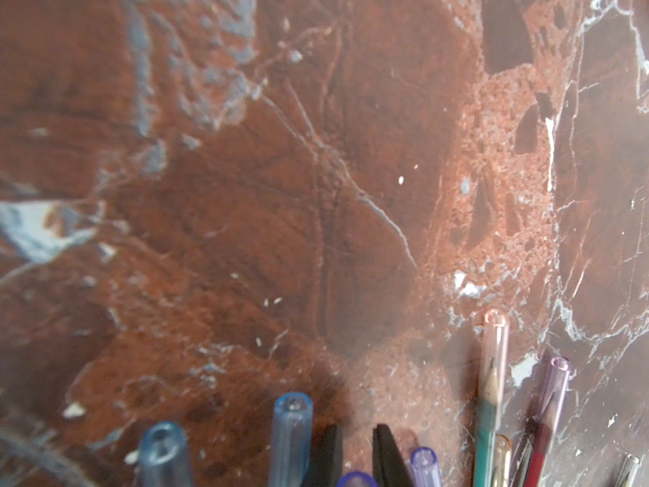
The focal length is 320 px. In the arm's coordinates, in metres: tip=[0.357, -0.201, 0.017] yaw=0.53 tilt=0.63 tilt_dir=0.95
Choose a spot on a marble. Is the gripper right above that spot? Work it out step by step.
Marble: at (236, 184)
Going straight down, the gripper lands at: (348, 431)
Error right in the picture ~ -0.027 m
Error up in the picture ~ 0.070 m
Picture right, in the arm's axes = (cos(yaw), sin(yaw)) = (cos(0.53), sin(0.53)) = (0.863, 0.506)
Picture up, in the arm's axes = (-sin(yaw), cos(yaw)) = (-0.506, 0.863)
Move = error right * picture right + error up * picture up = -0.027 * (0.863, 0.506) + 0.070 * (-0.506, 0.863) = (-0.059, 0.047) m
Goal = tip + move = (0.357, -0.201) + (-0.059, 0.047) = (0.298, -0.154) m
Length of the move = sqrt((-0.059)**2 + 0.047**2) = 0.075 m
Lined up (within 0.02 m)? 0.075 >= 0.02, so no
